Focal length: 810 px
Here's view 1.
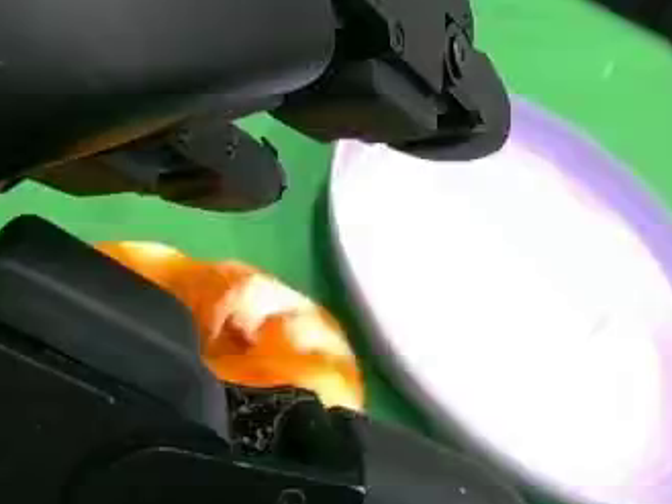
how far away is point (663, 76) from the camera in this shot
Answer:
55.2 centimeters
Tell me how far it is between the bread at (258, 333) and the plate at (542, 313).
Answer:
15.4 centimeters
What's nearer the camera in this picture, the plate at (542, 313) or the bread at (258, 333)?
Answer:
The bread
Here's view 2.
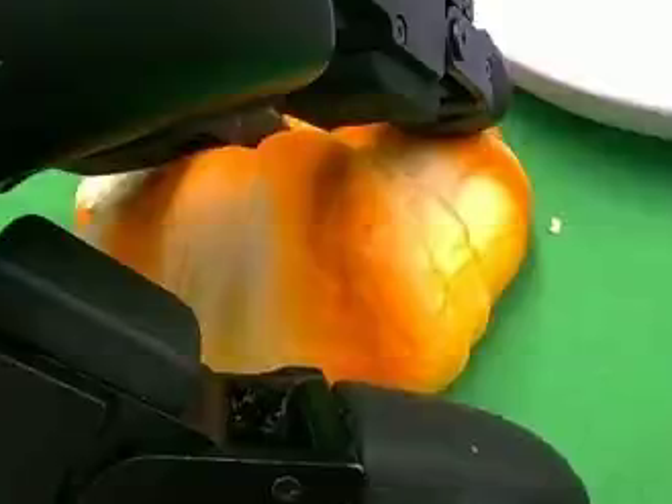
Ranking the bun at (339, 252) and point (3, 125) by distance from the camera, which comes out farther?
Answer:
The bun at (339, 252)
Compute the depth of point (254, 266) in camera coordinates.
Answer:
14.5 centimeters
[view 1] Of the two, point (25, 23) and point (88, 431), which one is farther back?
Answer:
Point (88, 431)
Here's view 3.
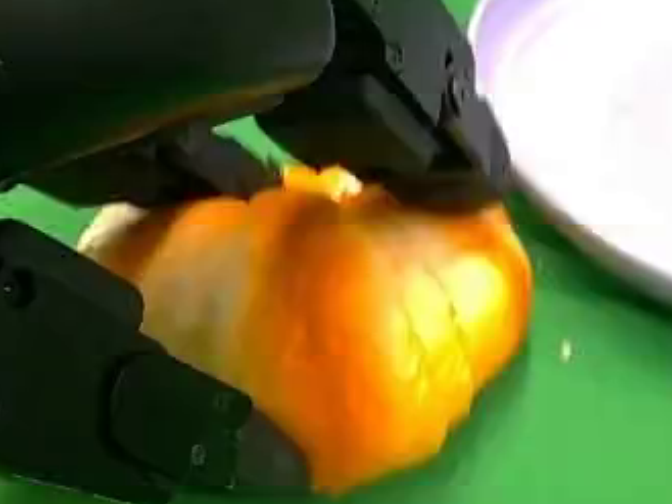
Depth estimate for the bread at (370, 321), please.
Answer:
13.3 centimeters
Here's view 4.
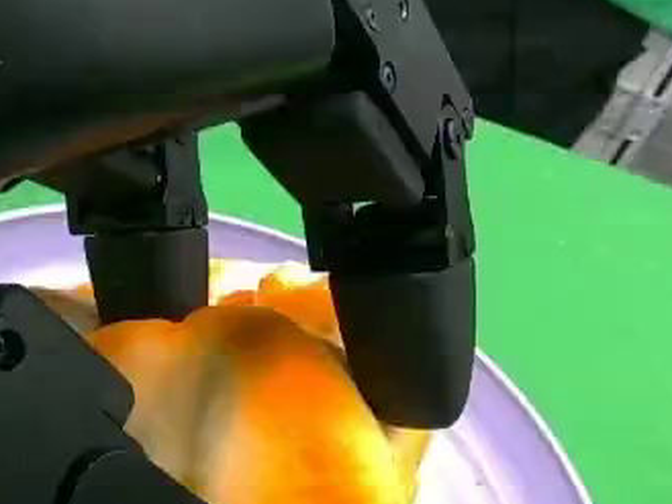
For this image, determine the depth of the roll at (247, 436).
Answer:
12.8 centimeters
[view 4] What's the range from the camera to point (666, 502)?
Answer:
25.9 centimeters
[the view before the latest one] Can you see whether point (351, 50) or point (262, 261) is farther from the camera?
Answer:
Point (262, 261)
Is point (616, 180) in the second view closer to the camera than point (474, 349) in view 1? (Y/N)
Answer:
Y
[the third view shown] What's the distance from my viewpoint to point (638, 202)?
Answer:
21.0 centimeters
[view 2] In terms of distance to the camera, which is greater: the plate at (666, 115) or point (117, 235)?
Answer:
The plate at (666, 115)
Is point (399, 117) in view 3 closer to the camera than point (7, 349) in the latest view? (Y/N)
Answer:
N
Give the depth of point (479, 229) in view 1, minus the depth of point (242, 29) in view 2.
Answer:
24.8 centimeters
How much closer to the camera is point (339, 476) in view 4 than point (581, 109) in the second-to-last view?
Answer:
10.6 centimeters
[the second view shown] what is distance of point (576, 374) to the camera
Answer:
16.2 centimeters
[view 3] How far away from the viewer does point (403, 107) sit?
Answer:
12.5 centimeters
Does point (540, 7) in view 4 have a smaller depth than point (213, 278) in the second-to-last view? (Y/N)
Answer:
N
